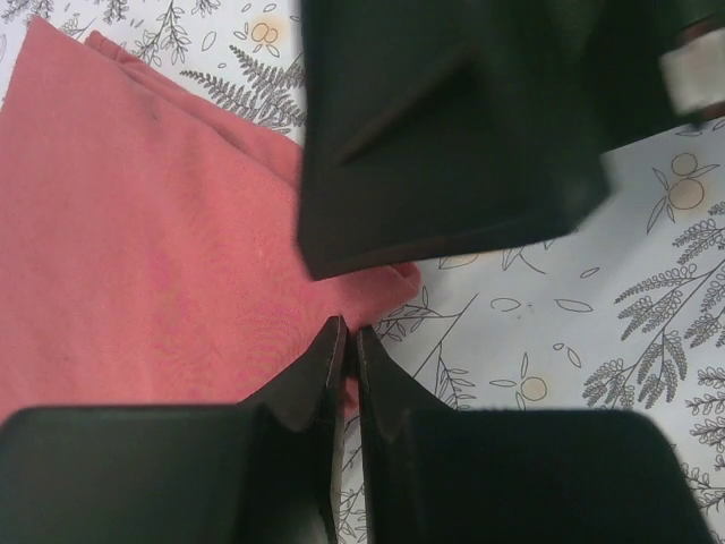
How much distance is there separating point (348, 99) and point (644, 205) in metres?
0.13

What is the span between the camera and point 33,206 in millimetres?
205

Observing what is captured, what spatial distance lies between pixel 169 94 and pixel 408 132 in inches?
6.65

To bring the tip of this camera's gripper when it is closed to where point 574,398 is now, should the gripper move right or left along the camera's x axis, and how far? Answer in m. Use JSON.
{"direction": "right", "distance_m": 0.084}

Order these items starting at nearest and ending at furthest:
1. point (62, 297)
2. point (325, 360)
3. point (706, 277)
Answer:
point (325, 360)
point (706, 277)
point (62, 297)

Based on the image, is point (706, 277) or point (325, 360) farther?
point (706, 277)

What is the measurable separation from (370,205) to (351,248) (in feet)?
0.04

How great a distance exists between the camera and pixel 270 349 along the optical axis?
0.17 metres

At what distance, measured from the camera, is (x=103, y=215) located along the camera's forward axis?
0.637ft

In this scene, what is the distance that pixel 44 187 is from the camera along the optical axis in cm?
20.4

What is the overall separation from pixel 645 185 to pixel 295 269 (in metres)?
0.14

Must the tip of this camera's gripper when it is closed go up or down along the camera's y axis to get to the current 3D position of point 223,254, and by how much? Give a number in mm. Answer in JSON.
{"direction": "up", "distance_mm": 27}

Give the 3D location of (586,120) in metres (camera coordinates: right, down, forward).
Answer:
(0.030, -0.020, 0.057)

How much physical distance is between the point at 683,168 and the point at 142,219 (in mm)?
212

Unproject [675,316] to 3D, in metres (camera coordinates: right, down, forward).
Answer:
(0.115, 0.015, 0.157)

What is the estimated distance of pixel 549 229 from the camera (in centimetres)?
5.6

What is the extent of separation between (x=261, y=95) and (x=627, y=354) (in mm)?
186

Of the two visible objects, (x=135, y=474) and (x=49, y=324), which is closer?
(x=135, y=474)

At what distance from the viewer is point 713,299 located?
0.15 m

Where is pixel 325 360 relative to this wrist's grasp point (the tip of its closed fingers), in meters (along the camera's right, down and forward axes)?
(-0.005, 0.002, -0.044)

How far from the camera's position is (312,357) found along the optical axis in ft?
0.35

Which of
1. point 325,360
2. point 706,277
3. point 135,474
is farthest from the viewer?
point 706,277

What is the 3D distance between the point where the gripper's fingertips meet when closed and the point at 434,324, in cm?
4.5

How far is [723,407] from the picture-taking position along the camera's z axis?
0.15 metres

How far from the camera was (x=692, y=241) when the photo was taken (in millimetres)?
157

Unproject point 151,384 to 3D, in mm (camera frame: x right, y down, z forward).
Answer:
(-82, 44, 180)

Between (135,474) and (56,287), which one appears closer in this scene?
(135,474)
